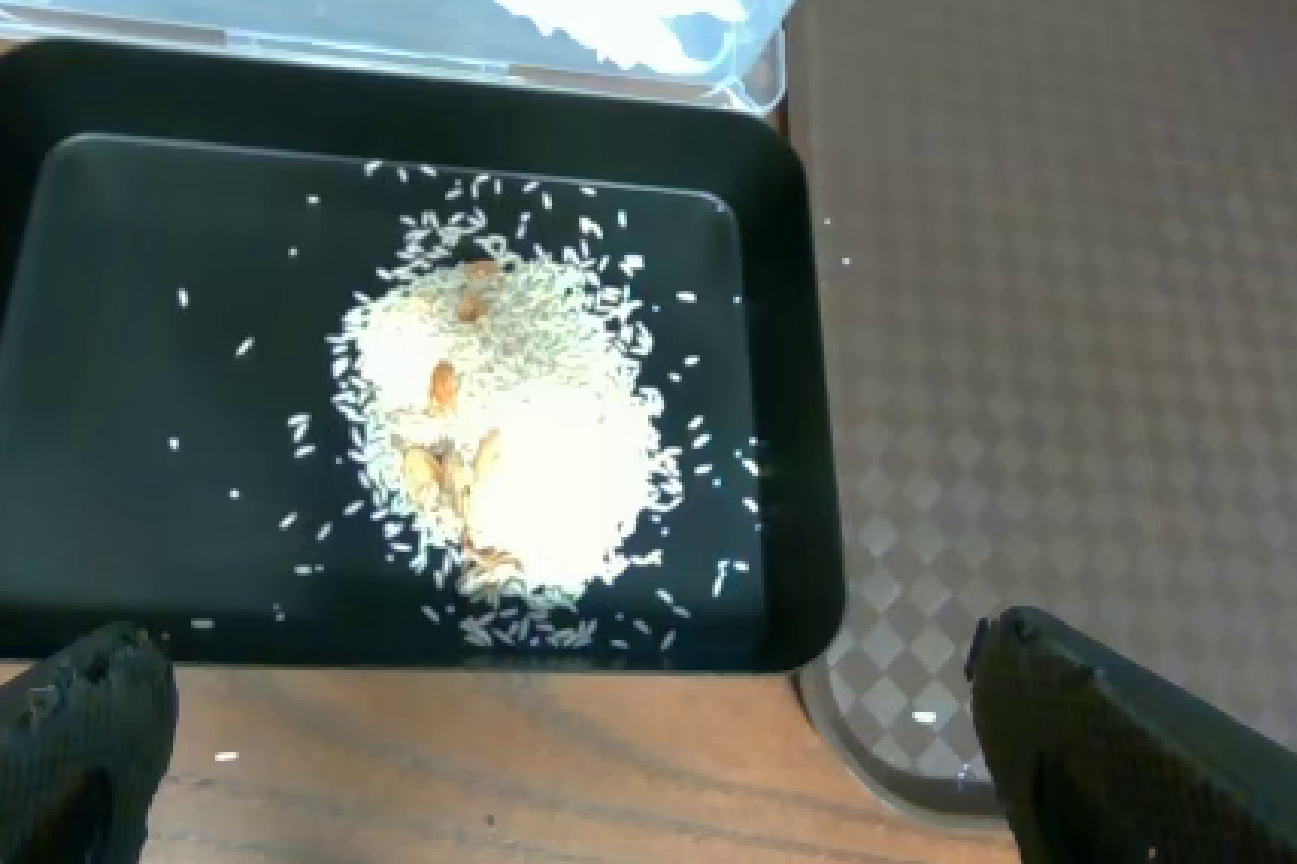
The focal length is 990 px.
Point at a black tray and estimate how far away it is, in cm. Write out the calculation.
Pixel: (46, 525)
Edges: (336, 665), (350, 74)
Apparent span = √((350 − 336)² + (665 − 74)²) = 591 px
True span ≈ 19.0 cm
Depth = focal length × true span / apparent span = 990 × 19.0 / 591 = 31.8 cm
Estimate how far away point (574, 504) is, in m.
0.32
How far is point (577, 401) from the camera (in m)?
0.33
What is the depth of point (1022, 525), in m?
0.35
